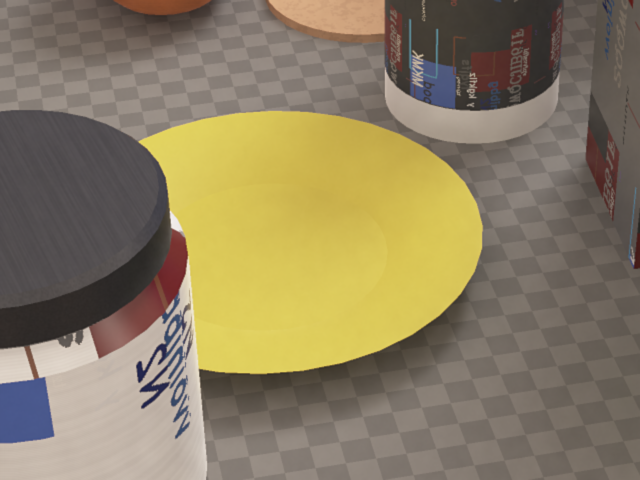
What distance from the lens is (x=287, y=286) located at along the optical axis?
2.023ft

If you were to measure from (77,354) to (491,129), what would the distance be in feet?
1.06

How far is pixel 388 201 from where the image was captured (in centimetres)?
64.8

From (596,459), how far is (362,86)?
0.736 feet

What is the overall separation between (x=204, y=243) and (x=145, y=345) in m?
0.23

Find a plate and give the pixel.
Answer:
(313, 236)

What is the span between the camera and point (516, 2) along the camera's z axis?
654 millimetres

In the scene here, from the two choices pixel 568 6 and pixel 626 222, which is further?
pixel 568 6

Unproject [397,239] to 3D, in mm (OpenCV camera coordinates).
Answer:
(27, 0, 633)

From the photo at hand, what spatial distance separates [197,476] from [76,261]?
0.08 meters

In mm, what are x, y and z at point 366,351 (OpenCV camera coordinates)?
(15, 36, 573)

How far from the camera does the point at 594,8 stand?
30.19 inches

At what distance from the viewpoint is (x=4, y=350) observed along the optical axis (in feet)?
1.28

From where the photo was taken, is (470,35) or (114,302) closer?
(114,302)

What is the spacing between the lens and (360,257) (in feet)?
2.06

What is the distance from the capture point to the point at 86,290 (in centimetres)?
38.6

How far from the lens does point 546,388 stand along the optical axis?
578mm

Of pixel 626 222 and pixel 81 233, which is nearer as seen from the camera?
pixel 81 233
